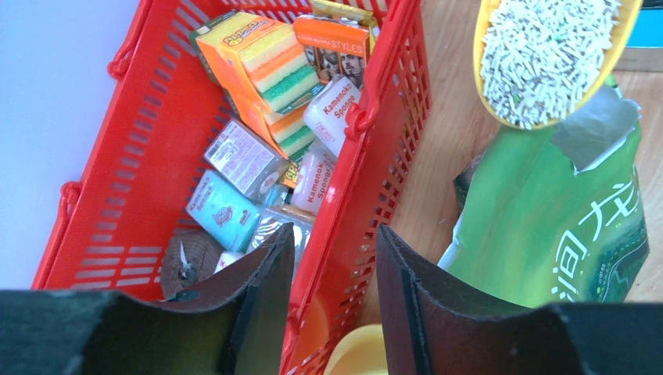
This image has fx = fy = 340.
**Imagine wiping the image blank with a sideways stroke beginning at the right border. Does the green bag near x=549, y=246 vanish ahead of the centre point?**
yes

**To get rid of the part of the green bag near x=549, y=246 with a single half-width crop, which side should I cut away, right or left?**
right

